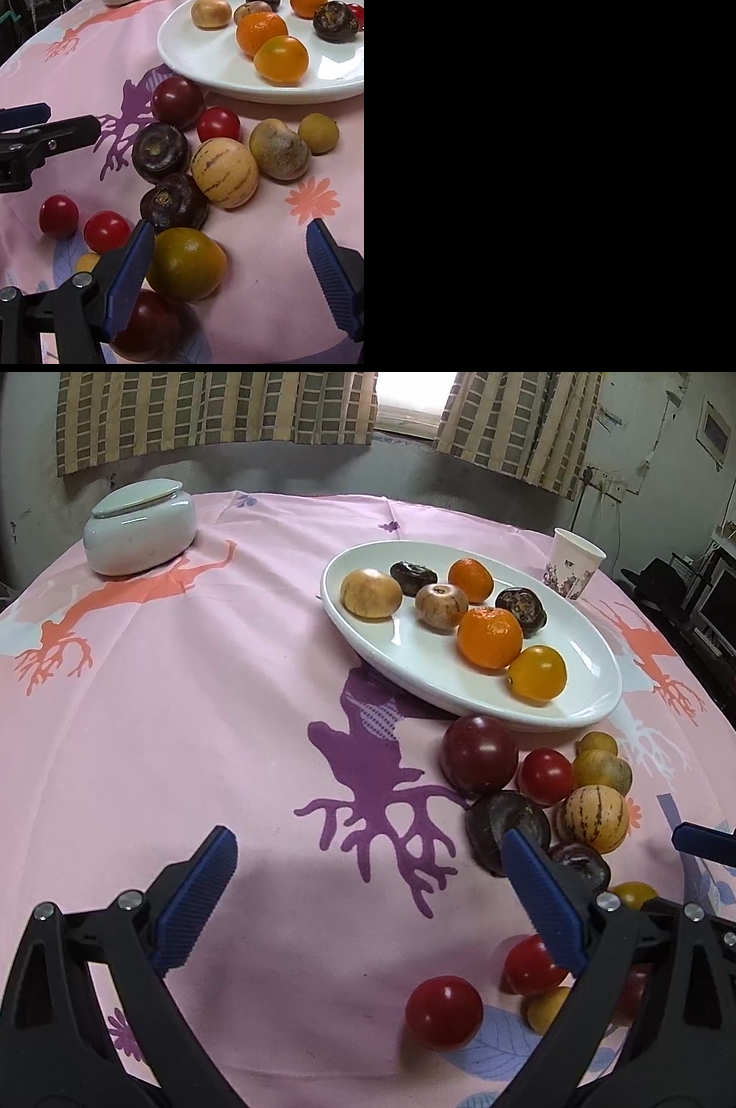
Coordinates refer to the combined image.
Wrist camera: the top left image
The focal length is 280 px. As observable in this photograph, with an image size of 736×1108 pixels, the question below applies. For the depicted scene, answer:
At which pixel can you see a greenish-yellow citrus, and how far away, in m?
[186,264], 0.123 m

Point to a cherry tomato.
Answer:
[219, 125]

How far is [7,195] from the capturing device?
0.785ft

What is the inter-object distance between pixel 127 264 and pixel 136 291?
0.015 meters

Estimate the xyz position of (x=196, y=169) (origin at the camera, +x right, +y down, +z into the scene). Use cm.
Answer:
(0.8, -0.7, 15.1)

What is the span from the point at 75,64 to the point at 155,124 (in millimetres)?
225

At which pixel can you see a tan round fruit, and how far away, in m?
[211, 13], 0.256 m

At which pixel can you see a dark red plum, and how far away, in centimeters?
(177, 102), 19.0 centimeters

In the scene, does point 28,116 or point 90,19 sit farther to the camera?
point 90,19

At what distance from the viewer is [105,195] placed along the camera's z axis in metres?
0.204

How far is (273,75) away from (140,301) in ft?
0.568

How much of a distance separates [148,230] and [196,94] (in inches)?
4.49

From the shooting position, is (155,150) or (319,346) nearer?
(319,346)

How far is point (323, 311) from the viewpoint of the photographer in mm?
119

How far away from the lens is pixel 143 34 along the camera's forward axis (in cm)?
32.3

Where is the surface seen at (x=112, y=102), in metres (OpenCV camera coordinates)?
(-0.071, -0.076, 0.261)

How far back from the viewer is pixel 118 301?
0.270ft

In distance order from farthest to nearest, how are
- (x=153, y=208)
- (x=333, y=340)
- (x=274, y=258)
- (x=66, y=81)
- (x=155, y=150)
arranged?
(x=66, y=81) > (x=155, y=150) > (x=153, y=208) > (x=274, y=258) > (x=333, y=340)

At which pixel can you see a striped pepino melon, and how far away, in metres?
(225, 171), 0.141 metres

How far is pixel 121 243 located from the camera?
0.535ft

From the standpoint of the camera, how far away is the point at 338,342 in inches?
4.23

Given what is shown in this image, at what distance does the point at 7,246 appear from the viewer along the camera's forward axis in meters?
0.204

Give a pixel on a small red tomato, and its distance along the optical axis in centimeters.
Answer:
(358, 13), 20.0 centimeters
